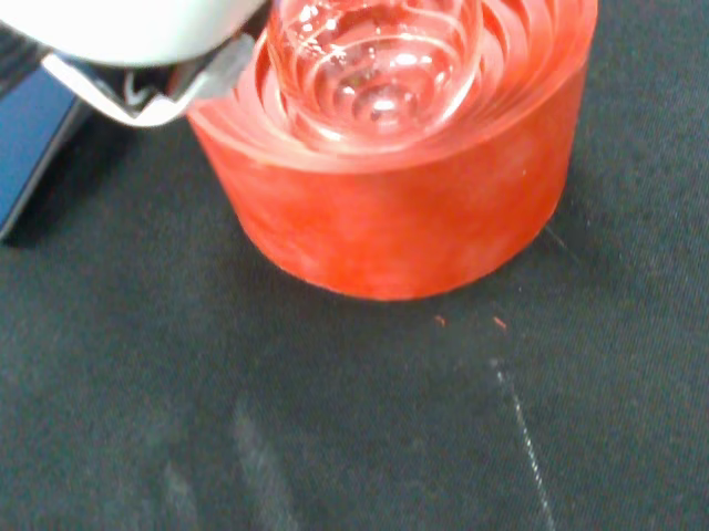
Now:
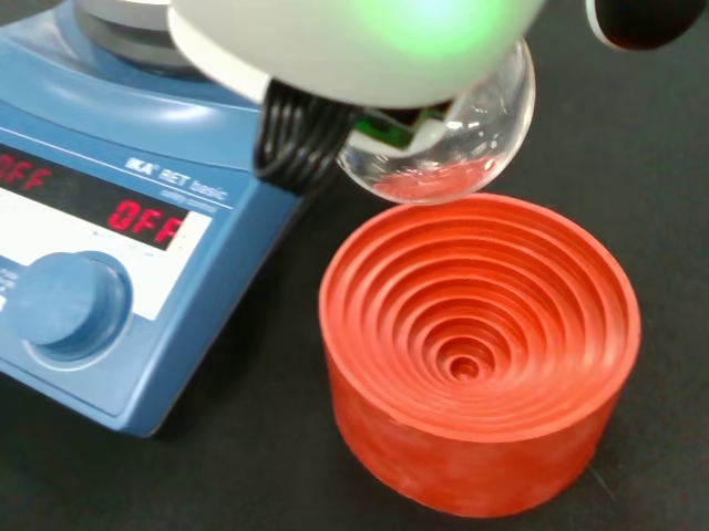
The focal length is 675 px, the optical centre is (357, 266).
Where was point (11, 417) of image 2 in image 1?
out of view
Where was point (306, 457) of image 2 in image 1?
[193, 252]
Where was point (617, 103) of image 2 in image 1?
out of view
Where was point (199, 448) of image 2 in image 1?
[64, 253]
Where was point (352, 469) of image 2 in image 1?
[249, 260]
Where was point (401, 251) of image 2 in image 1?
out of view
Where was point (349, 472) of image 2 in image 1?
[245, 264]
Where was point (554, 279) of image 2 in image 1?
out of view
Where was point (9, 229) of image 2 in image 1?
out of view
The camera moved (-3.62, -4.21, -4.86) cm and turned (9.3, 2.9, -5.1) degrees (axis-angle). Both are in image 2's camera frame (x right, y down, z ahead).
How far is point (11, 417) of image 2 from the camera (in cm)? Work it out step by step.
Match in image 1: out of view, so can't triangulate
Estimated depth ≈ 23.7 cm
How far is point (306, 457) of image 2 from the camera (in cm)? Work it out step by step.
Match in image 1: (193, 252)
Lens distortion: small
With the camera's turn undone = (193, 252) rotated by (-9.3, -2.9, 5.1) degrees = (152, 346)
Parallax in x = 152 - 306 = -154 px
Pixels from centre = 152 - 357 = -205 px
Depth = (focal length * move right - pixels from centre * move ahead) / parallax = (675 * (-3.62) - (-205) * (-4.86)) / (-154) = (-2443.5 - 996.3) / (-154) = -3439.8 / (-154) = 22.3 cm
